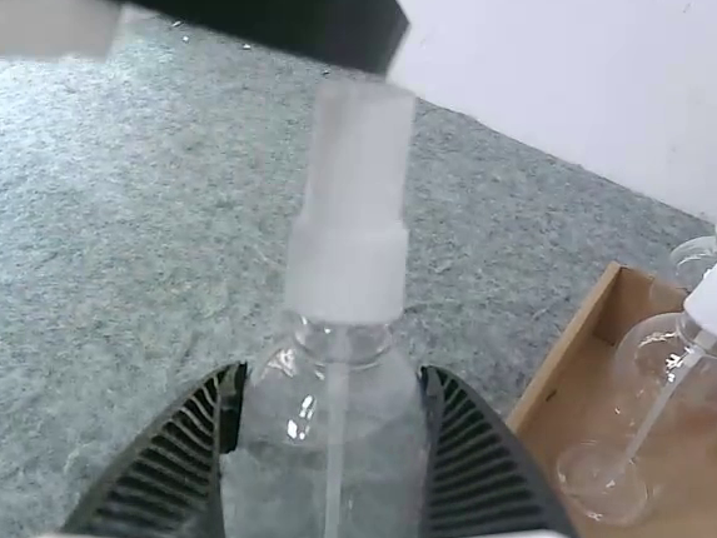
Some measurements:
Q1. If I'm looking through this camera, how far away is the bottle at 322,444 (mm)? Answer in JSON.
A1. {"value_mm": 111}

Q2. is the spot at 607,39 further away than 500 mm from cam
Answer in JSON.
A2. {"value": false}

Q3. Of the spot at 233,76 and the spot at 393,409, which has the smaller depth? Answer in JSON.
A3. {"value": "spot at 393,409"}

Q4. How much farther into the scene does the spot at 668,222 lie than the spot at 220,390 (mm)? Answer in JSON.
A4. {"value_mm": 250}

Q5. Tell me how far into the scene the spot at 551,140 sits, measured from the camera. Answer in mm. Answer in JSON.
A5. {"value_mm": 426}

